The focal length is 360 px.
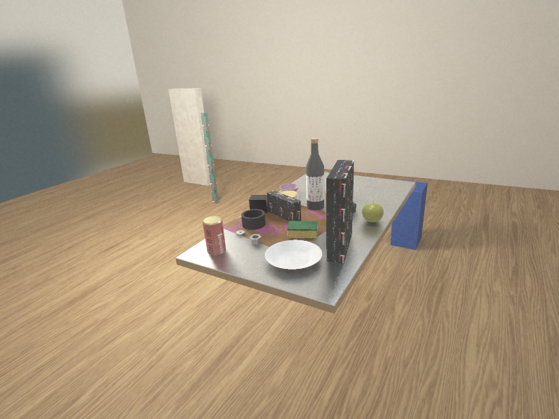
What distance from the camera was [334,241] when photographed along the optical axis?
111.0 cm

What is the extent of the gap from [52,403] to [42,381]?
19.1cm

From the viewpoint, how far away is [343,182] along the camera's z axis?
102.6 centimetres

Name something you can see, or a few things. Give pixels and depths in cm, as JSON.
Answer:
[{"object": "can", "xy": [214, 235], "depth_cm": 118.7}, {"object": "plate", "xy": [293, 254], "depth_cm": 119.0}, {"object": "bottle", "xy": [315, 179], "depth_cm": 147.2}]

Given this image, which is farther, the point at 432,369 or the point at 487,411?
the point at 432,369

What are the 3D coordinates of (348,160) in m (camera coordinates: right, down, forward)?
(0.229, -0.162, 1.190)

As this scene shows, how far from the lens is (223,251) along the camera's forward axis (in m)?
1.228

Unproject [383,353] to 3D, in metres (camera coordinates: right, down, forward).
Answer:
(0.563, 0.774, 1.925)

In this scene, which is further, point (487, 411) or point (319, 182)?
point (487, 411)

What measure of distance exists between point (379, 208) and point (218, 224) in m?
0.607

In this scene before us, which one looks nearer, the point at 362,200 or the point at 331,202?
the point at 331,202

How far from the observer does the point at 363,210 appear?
1.381 m

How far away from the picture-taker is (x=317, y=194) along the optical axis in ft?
4.918

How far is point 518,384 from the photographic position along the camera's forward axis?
1703 mm

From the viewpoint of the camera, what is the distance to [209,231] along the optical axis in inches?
46.49

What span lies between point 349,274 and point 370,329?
1185 mm

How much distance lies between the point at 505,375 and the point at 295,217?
1349 millimetres

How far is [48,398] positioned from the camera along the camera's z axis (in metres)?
1.775
